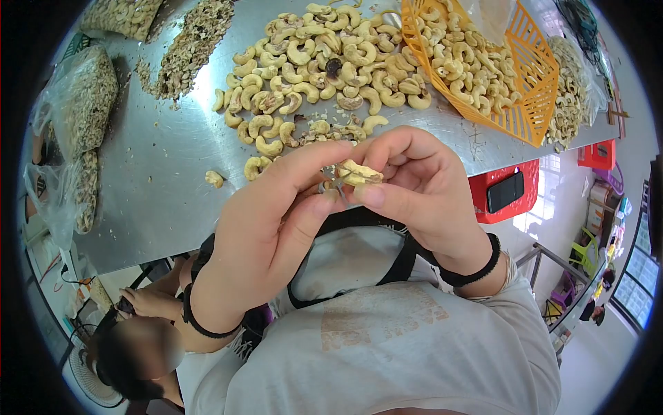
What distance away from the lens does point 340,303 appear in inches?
8.54

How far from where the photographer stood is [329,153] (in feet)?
0.337

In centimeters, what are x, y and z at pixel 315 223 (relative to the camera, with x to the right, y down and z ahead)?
(-1.4, 0.8, 11.6)

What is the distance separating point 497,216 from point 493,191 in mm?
100

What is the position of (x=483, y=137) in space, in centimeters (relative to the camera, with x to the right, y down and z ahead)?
(17.7, -8.9, 21.3)

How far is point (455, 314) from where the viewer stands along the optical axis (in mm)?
156

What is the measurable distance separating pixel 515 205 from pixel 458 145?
1.669 feet

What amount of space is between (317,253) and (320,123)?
18.4 centimetres

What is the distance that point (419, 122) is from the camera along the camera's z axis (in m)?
0.203

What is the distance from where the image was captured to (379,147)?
0.377 feet

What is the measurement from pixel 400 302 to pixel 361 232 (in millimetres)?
147

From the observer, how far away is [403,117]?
0.657 ft

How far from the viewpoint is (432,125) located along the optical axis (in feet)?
0.671

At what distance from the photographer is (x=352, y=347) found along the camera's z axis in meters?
0.144

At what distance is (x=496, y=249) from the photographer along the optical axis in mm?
172

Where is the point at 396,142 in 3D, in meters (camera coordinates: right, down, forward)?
(0.032, -0.038, 0.116)

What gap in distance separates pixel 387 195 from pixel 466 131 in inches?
7.06
